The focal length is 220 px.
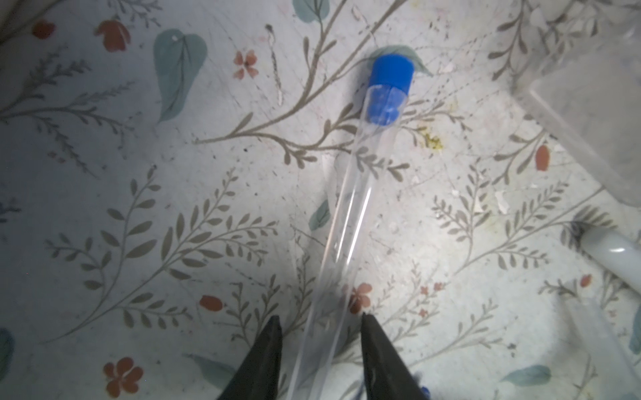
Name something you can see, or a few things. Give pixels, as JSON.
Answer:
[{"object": "clear blue-capped test tube", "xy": [350, 207]}]

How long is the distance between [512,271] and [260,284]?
0.377 feet

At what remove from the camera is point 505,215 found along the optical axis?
102 millimetres

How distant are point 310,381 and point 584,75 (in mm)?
175

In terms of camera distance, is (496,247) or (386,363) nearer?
(386,363)

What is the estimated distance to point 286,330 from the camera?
99 millimetres

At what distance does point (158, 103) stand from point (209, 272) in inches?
2.61

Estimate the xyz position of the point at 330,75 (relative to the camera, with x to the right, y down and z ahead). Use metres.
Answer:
(0.004, -0.047, 0.092)

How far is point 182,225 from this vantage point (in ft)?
0.303

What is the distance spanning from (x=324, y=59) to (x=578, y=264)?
0.147 meters

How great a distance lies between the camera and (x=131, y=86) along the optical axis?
8.7 centimetres

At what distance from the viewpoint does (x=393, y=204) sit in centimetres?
9.8

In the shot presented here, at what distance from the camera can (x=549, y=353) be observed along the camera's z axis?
109mm

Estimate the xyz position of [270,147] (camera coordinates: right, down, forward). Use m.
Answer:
(-0.021, -0.020, 0.092)

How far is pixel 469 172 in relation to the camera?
0.325ft

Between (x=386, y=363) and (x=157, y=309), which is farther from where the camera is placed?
(x=157, y=309)

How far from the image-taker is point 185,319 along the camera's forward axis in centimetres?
9.5
